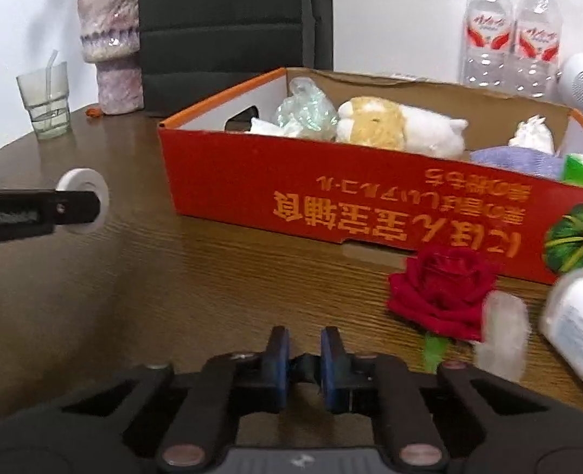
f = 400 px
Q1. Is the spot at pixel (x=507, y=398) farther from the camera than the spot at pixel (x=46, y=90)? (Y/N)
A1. N.

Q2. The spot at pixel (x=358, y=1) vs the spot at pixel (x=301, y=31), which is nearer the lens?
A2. The spot at pixel (x=301, y=31).

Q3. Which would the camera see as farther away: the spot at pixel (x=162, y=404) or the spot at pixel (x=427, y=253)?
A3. The spot at pixel (x=427, y=253).

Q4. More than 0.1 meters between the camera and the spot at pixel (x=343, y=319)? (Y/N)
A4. Y.

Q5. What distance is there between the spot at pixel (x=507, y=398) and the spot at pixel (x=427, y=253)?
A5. Approximately 0.129 meters.

